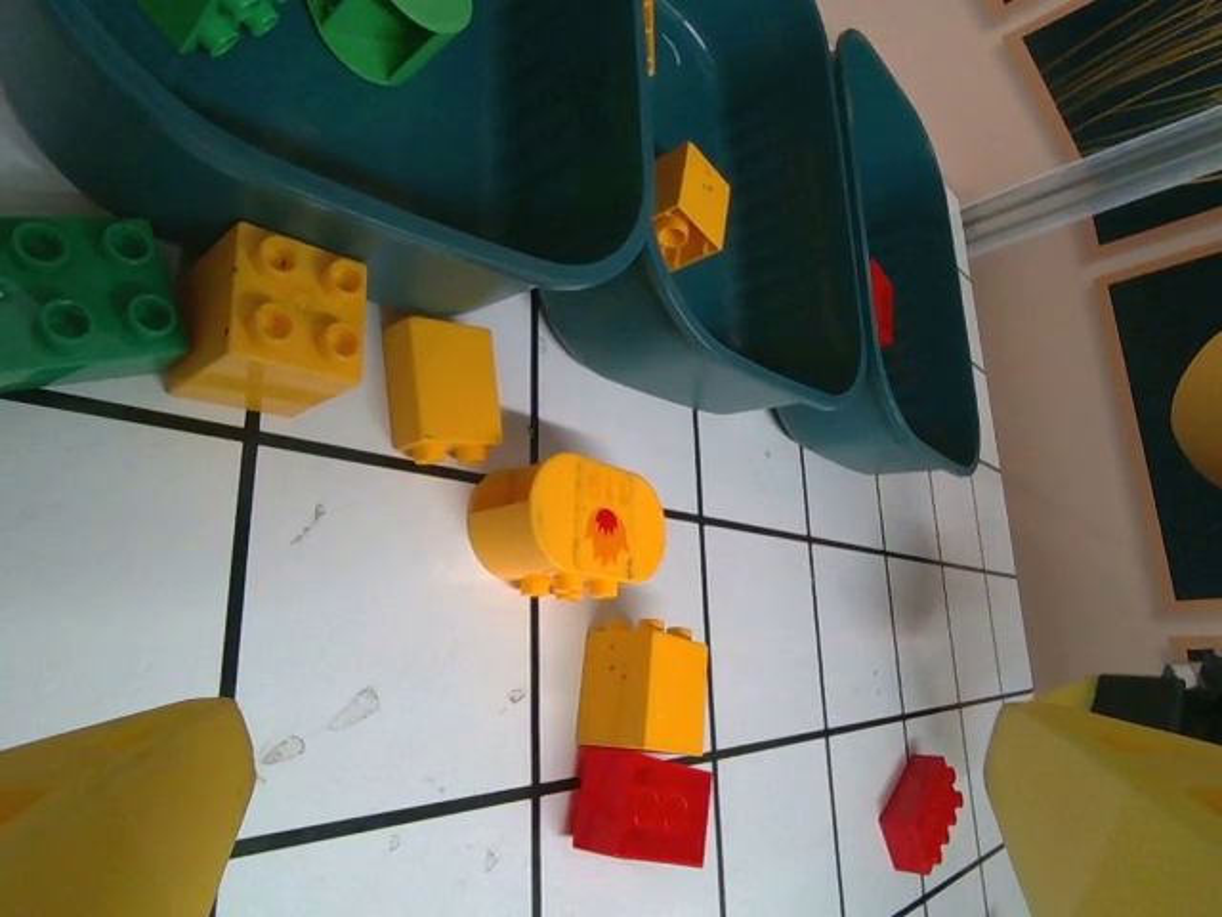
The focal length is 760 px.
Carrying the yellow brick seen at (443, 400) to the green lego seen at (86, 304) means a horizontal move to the left in the frame.
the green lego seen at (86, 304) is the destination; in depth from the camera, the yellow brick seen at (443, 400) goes closer
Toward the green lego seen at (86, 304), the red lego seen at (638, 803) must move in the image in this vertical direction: up.
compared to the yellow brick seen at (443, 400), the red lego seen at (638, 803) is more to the right in this shot.
